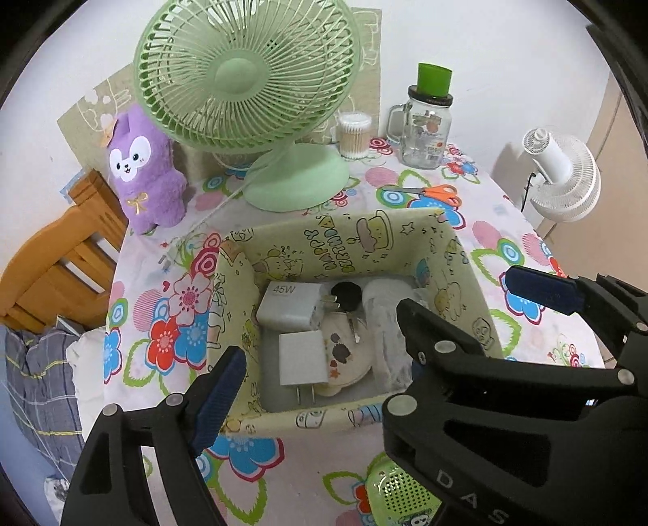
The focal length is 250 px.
Tell me the distance from the viewpoint to the spot at pixel x=282, y=417. Roughly 12.6 cm.
Depth order question: does the spot at pixel x=386, y=96 come after the spot at pixel x=482, y=344 going away from the camera? Answer yes or no. yes
What distance is there between the spot at pixel x=449, y=148 and the spot at pixel x=251, y=442? About 59.5 cm, straight-line.
Along the viewing direction, how far away is the spot at pixel x=315, y=482? It's 17.7 cm away.
